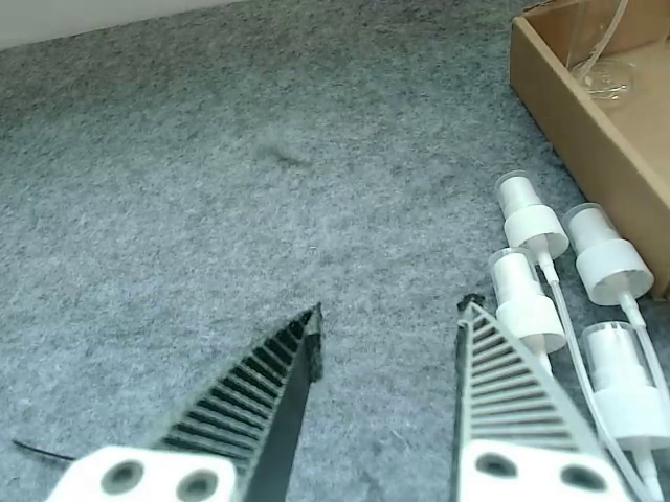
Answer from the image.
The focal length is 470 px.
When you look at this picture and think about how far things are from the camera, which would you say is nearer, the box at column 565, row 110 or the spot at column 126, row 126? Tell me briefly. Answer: The box at column 565, row 110 is the nearer one.
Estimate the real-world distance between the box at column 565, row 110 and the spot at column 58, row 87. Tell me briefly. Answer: Looks like 35.9 centimetres.
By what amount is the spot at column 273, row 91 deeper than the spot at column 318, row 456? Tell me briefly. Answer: Depth difference is 13.0 centimetres.
